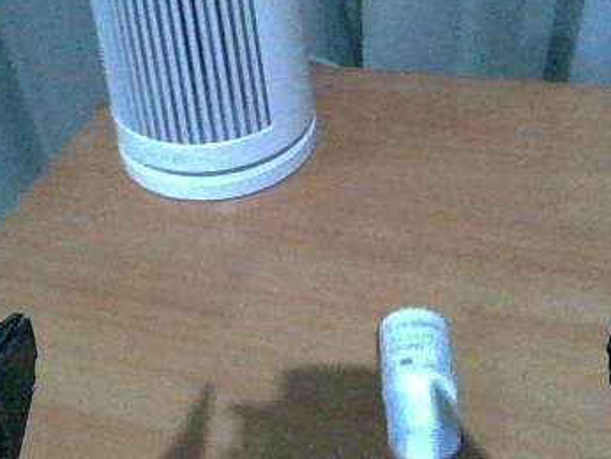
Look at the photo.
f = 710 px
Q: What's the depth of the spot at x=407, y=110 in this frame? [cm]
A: 48.1 centimeters
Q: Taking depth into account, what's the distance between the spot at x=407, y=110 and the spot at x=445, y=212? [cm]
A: 11.2 centimeters
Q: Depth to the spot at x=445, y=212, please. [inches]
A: 15.6 inches
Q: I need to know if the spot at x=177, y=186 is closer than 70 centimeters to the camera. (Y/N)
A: Y
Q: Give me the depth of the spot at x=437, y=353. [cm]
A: 27.8 centimeters
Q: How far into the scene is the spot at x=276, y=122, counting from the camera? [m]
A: 0.404 meters
